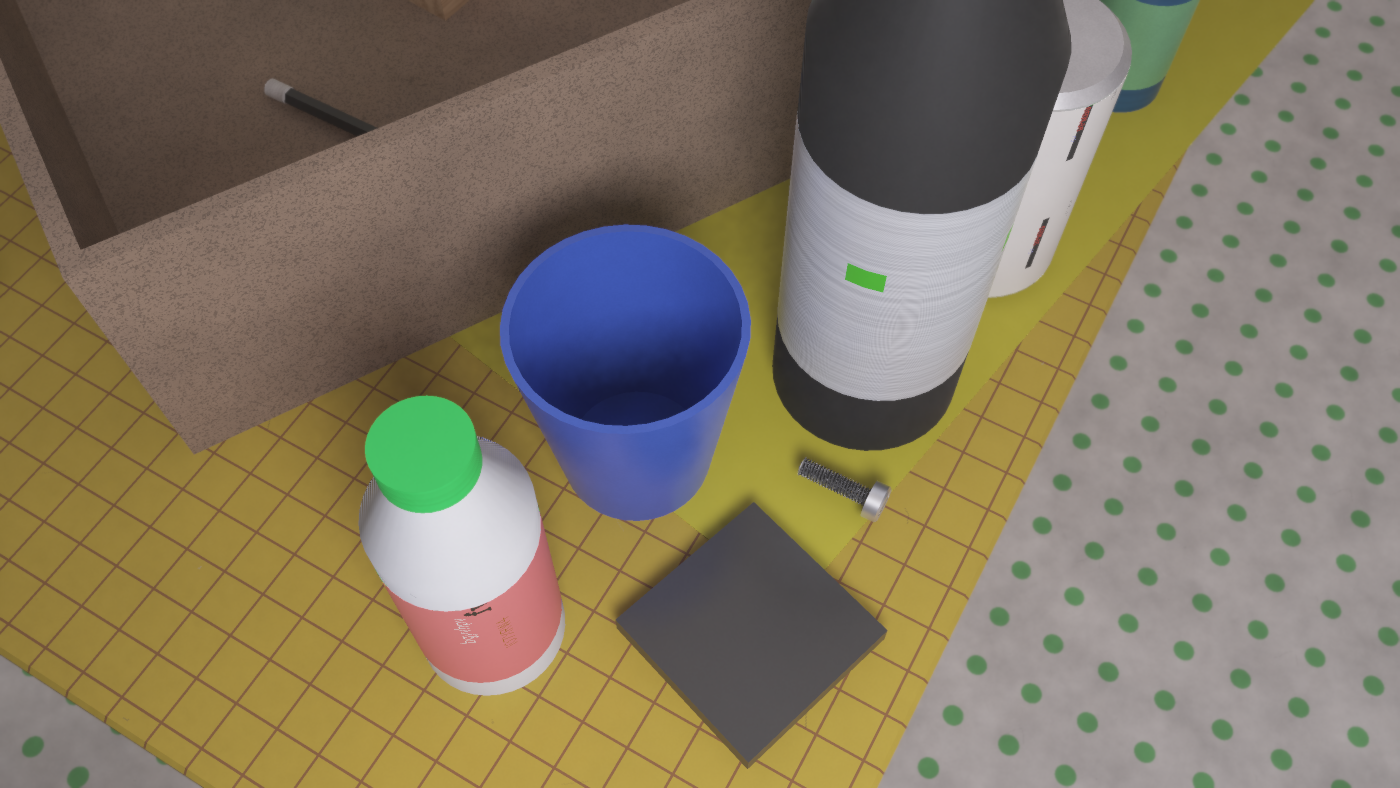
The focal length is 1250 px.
A string stretched from the bolt seen at (848, 488) to the bottle seen at (460, 547) would measure 17.6 centimeters.
Of the two, the bottle seen at (460, 547) and the cup seen at (628, 362), the farther is the cup.
Between the tile seen at (750, 633) and the spot at pixel (148, 118), the lens is nearest to the tile seen at (750, 633).
The segment joining the tile seen at (750, 633) and the cup seen at (628, 362) has a length of 11.7 centimeters.
